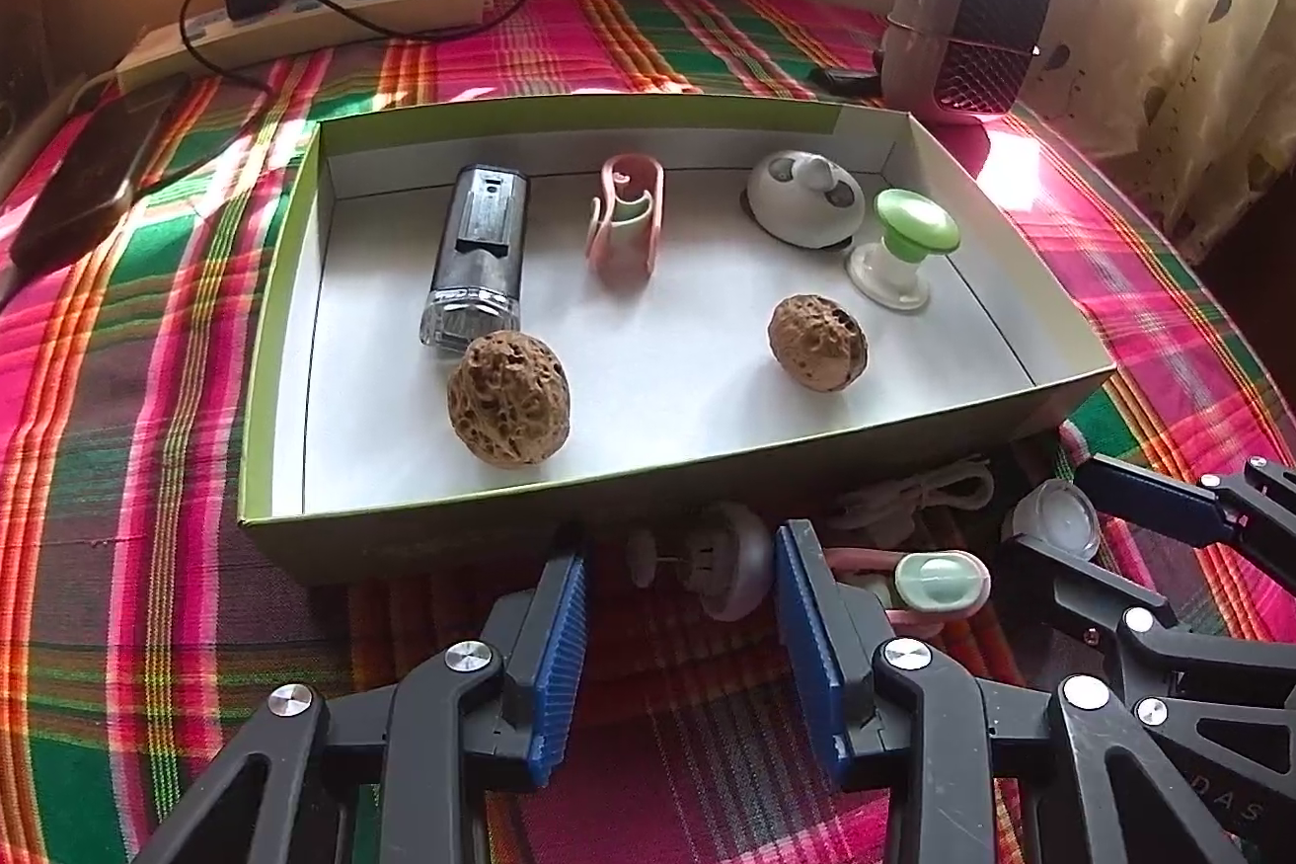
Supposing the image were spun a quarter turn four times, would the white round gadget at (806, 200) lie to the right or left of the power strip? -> right
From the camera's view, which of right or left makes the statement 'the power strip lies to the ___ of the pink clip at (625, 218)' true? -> left
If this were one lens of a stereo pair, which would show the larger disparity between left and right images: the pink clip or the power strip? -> the pink clip
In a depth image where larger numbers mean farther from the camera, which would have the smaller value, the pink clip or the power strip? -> the pink clip
